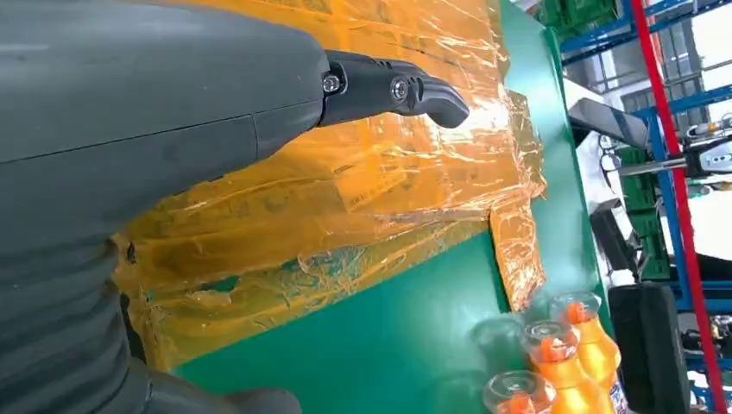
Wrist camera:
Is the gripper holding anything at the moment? No, nothing is held.
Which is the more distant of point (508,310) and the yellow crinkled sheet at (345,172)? point (508,310)
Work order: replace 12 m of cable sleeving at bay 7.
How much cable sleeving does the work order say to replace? The work order says to replace 12 m of cable sleeving.
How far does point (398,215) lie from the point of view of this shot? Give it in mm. 279
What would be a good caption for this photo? A dark robotic hand hovers over a green work surface covered in glossy orange film.
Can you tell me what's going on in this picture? A dark robotic hand reaches over a green surface partly covered in shiny, crinkled orange film, with orange bottles in the lower right corner and blue and red metal framing in the background.
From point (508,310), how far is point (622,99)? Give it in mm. 2684
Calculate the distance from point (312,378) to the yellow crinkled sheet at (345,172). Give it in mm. 127
